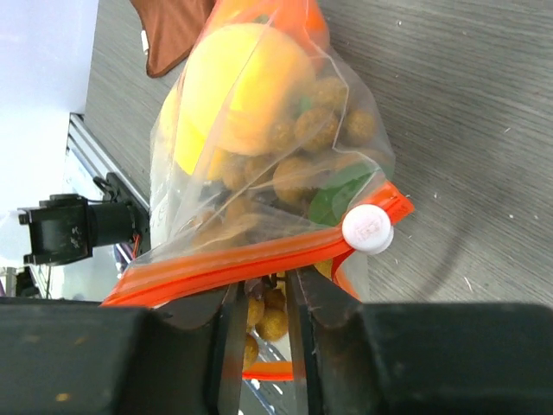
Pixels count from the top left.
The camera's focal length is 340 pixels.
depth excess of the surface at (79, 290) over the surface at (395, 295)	485 millimetres
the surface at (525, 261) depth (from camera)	198 millimetres
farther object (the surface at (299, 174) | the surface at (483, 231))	the surface at (483, 231)
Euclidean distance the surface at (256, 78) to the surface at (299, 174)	50 millimetres
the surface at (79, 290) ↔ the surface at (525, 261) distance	801 millimetres
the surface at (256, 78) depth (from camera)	155 millimetres
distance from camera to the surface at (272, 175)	141 millimetres
